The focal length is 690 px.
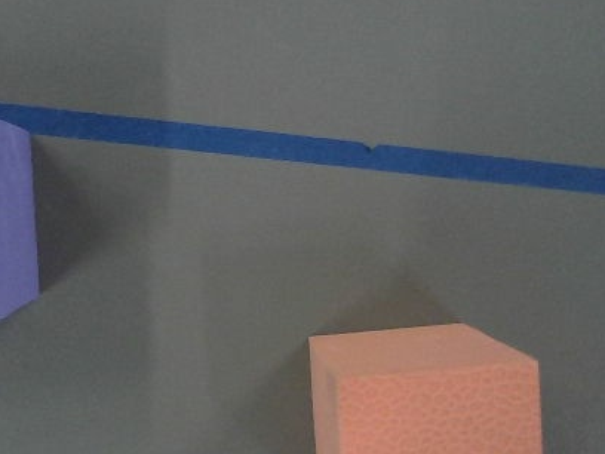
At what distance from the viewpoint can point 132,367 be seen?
0.252m

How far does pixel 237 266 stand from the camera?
0.839 feet

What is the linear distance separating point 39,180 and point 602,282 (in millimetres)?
217

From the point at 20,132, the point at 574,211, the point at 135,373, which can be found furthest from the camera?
the point at 574,211

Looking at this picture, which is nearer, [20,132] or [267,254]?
[20,132]

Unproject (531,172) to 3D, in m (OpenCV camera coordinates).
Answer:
(0.087, -0.021, 0.270)

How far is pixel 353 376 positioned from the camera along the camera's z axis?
7.91 inches

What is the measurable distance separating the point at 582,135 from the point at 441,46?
2.54 inches

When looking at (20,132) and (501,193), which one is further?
(501,193)

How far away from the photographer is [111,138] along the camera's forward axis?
0.248 m

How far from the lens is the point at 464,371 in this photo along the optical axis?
20.4cm

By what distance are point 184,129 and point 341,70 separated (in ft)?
0.205

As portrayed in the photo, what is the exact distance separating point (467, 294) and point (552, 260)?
3.6 centimetres

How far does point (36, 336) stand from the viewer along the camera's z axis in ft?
0.809

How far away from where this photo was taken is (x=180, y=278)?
0.830ft

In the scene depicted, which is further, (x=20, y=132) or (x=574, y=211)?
(x=574, y=211)

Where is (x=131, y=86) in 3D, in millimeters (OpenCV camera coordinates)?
(-63, -51, 248)

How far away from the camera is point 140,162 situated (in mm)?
249

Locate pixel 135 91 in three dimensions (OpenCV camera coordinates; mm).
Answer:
(-61, -50, 248)

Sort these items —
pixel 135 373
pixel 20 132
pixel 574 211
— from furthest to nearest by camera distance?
pixel 574 211 → pixel 135 373 → pixel 20 132

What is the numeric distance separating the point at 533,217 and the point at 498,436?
9.7 cm

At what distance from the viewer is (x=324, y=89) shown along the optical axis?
25.7 cm

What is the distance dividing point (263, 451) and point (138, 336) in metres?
0.064
